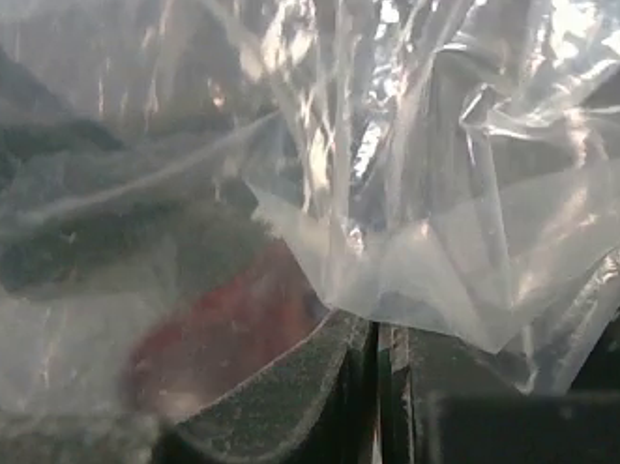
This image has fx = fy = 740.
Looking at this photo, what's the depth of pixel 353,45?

It's about 6.9 inches away.

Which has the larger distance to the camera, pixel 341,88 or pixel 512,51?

Pixel 341,88 lies farther out.

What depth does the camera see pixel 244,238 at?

About 7.7 inches.

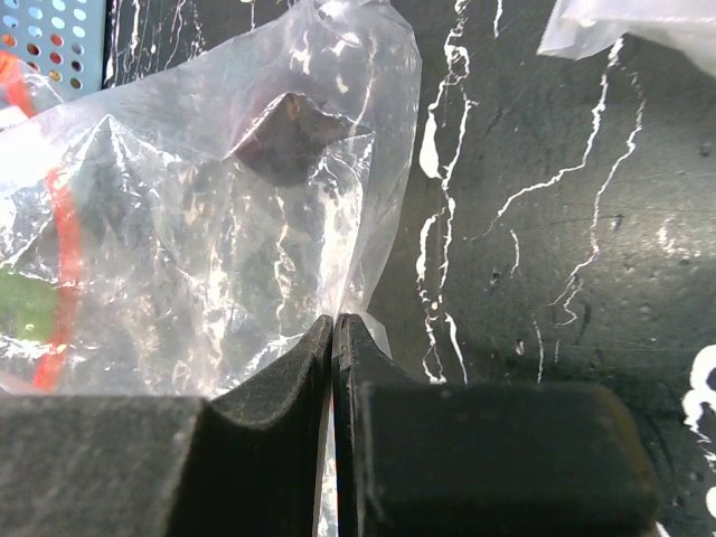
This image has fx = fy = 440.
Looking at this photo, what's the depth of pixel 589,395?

It's about 1.4 inches away.

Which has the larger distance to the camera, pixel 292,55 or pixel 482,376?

Pixel 292,55 lies farther out.

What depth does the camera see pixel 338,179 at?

About 7.8 inches.

